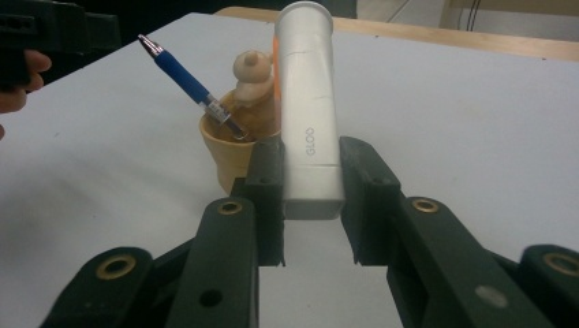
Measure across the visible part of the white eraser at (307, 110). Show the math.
Physical size ≈ 1.6 cm
Edges: (282, 112), (334, 109)
Apparent size = √((334 - 282)² + (112 - 109)²) = 52 px
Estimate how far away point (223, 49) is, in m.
0.47
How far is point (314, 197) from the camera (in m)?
0.08
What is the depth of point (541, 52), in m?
0.39
